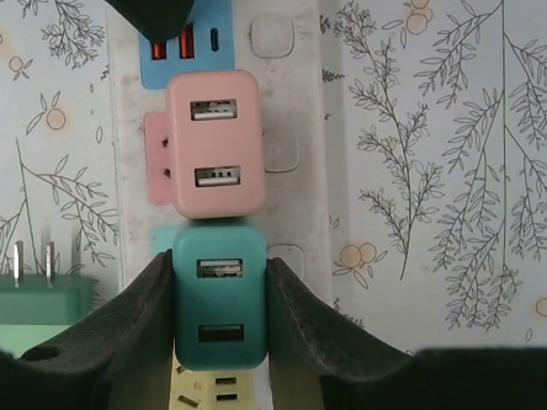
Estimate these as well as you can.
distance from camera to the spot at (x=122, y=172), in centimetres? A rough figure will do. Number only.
17
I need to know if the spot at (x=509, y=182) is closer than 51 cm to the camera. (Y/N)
Y.
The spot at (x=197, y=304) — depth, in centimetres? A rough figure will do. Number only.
13
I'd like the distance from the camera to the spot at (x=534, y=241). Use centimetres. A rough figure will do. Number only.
23
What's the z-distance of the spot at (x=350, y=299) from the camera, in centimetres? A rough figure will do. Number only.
22
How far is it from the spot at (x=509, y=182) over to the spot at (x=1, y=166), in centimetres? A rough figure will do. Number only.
22
